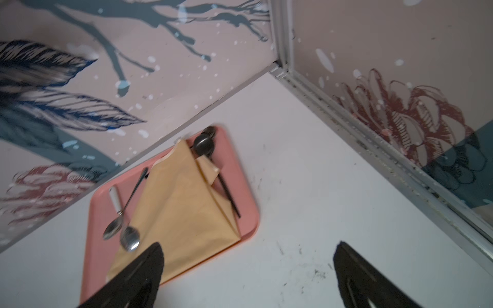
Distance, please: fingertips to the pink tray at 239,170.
26.7 centimeters.
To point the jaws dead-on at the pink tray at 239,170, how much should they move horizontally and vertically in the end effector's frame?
1.5 centimeters to the left and 10.4 centimeters down.
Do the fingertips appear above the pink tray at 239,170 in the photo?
No.
